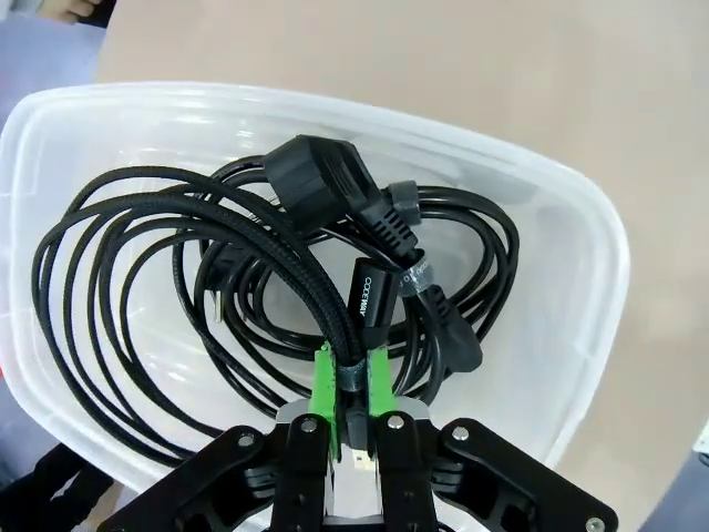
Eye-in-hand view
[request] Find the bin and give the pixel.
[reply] (334, 105)
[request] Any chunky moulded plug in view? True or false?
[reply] True
